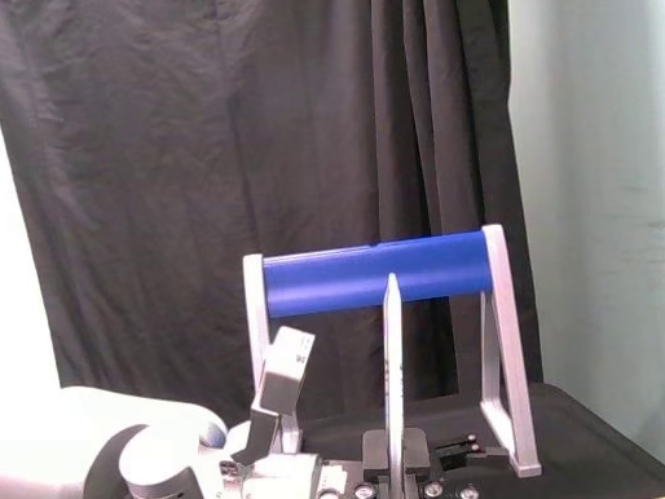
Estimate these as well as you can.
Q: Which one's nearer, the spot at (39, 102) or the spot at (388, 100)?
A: The spot at (388, 100).
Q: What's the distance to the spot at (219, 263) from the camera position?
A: About 1.34 meters.
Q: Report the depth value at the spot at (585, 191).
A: About 1.07 meters.
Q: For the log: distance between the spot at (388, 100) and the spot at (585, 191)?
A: About 0.47 meters.
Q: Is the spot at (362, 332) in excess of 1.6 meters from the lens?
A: No.
